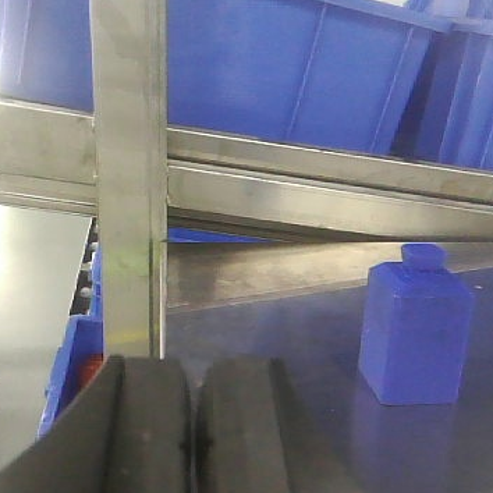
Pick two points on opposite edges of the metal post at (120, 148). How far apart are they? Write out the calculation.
Actual size ≈ 6.1 cm
Opposite edges: (96, 149), (164, 148)
Size in the image = sqrt((164 - 96)^2 + (149 - 148)^2) = 68 px
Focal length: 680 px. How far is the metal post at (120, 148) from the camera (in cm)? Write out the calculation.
Distance = focal length * actual size / size in the image = 680 * 6.1 / 68 = 61.0 cm
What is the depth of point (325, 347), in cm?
45.9
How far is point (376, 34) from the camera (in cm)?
73.0
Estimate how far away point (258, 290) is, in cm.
55.0
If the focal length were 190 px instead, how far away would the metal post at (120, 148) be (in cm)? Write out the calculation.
Distance = focal length * actual size / size in the image = 190 * 6.1 / 68 = 17.0 cm
